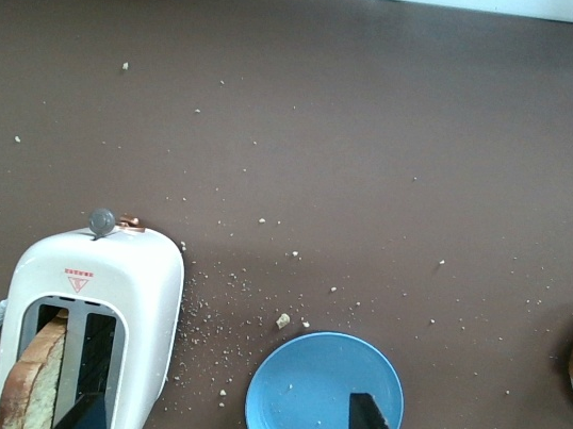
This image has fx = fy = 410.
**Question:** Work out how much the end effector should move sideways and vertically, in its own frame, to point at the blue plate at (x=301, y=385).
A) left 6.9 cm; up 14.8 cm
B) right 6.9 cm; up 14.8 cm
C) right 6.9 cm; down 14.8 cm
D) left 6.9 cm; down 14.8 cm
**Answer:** C

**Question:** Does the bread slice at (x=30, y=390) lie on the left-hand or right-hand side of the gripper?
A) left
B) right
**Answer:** A

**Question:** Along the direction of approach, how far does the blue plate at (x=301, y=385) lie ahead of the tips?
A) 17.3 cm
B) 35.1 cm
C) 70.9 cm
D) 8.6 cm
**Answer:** B

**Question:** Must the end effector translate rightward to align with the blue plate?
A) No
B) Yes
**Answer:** B

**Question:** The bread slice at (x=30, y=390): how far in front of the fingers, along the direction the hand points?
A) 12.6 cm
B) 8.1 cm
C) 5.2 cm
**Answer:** A

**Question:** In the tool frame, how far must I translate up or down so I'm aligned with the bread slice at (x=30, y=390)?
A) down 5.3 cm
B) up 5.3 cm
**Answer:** A

